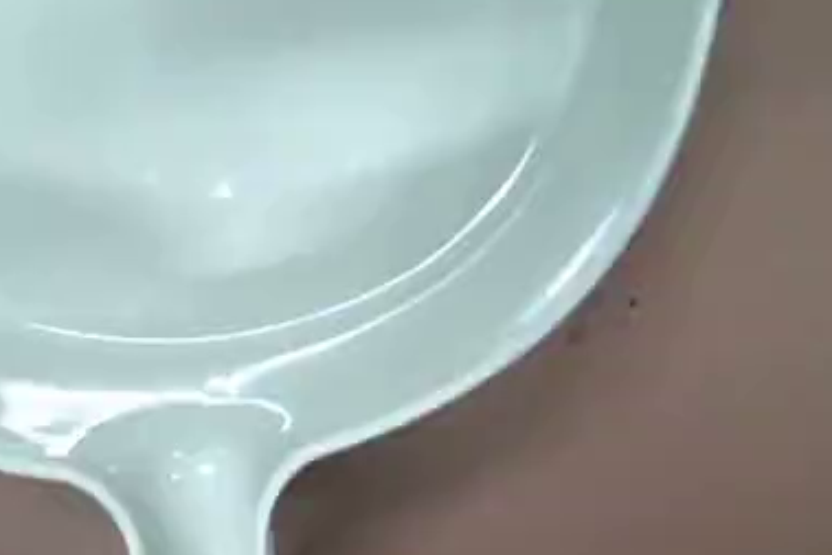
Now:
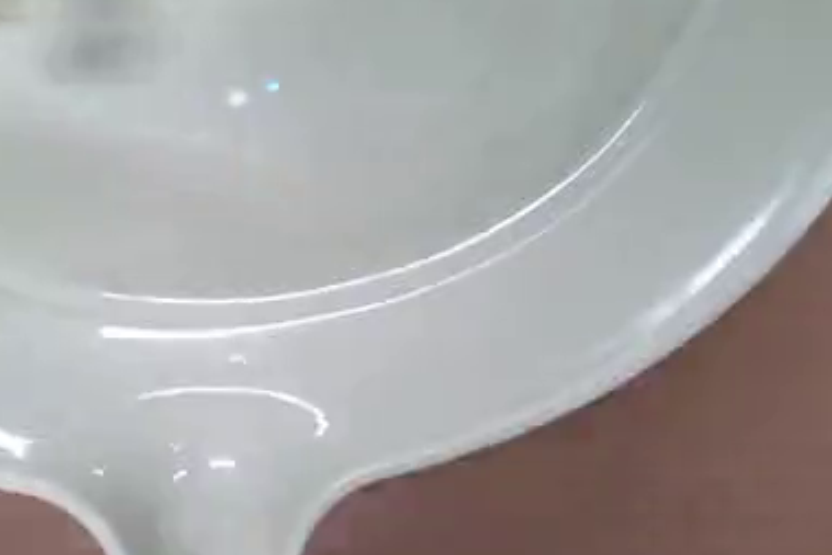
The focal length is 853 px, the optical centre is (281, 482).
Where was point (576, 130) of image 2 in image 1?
out of view
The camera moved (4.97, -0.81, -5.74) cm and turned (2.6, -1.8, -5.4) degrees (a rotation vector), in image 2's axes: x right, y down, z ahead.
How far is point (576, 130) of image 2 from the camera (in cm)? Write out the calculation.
Match in image 1: out of view, so can't triangulate
Depth by eye ≈ 17.0 cm
